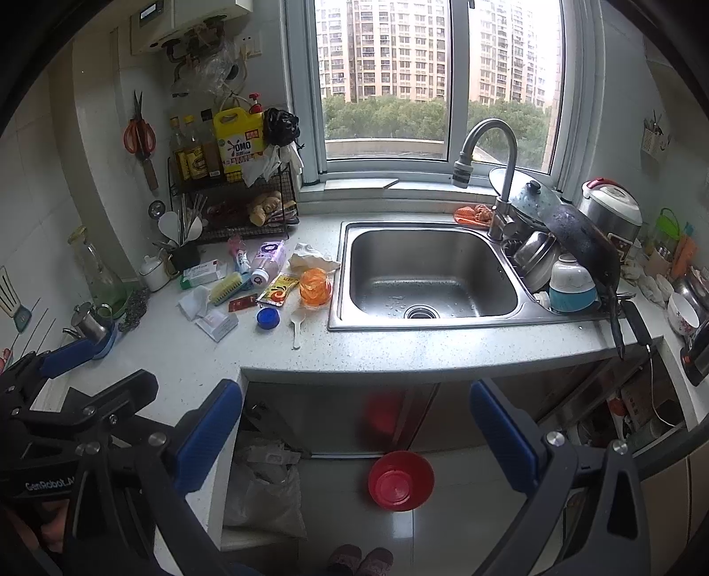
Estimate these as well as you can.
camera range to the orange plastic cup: 19.4 inches
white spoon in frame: yes
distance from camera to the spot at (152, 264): 21.9 inches
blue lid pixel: (267, 318)
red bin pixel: (400, 480)
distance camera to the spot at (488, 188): 31.4 inches
